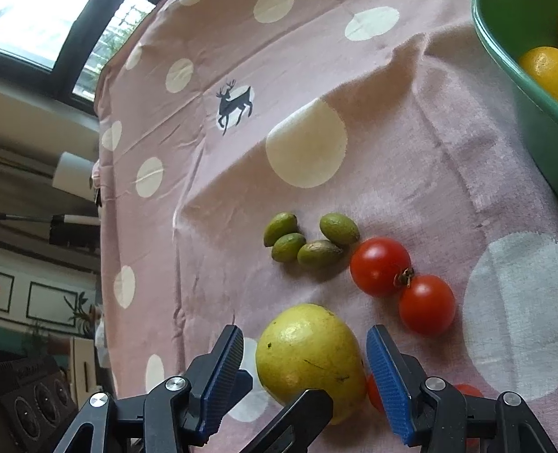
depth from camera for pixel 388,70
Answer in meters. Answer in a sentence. The camera is separated from pixel 388,70 by 0.156 m.
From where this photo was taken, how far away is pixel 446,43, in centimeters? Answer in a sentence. Pixel 446,43 sits 12.8 cm from the camera.
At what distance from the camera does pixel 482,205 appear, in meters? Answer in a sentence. Pixel 482,205 sits 0.101 m from the camera.
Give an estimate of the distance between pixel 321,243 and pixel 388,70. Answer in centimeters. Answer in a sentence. From pixel 321,243 to pixel 388,70 it is 12.7 cm.
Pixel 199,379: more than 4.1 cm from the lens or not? yes
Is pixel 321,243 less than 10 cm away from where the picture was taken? no
